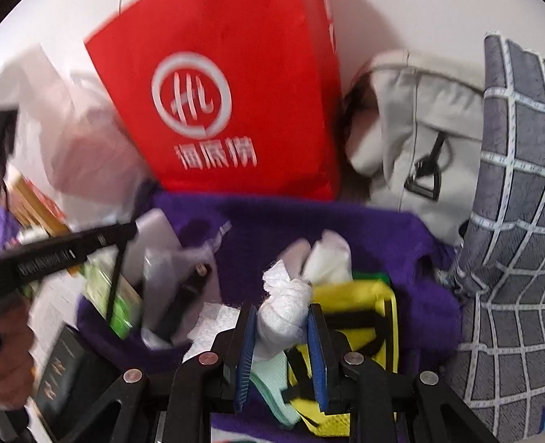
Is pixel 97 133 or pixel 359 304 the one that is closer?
pixel 359 304

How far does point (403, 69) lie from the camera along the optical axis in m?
0.146

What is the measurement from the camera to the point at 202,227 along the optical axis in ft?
0.957

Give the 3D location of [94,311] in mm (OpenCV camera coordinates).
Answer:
(-205, 95, 218)

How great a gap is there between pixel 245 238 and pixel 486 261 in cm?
23.0

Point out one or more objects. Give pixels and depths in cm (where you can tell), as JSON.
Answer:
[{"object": "strap", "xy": [114, 280], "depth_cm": 16.9}, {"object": "beige bag", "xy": [422, 134], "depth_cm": 17.3}, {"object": "yellow mesh bag", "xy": [353, 308]}, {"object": "white crumpled cloth", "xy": [284, 308], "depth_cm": 11.0}]

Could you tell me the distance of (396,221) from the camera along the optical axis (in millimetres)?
208

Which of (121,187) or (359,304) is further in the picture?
(121,187)

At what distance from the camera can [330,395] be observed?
57 mm

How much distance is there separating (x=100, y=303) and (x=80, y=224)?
0.173 m

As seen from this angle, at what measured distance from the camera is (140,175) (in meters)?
0.318

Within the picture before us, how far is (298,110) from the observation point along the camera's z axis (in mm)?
186

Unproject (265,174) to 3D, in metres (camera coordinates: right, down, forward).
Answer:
(-0.007, -0.046, 0.242)

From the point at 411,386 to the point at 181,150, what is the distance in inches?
10.69

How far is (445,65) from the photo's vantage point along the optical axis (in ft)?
0.415

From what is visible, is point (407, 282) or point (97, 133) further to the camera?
point (97, 133)

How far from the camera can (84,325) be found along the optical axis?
0.664 feet

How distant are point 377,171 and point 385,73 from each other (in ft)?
0.327
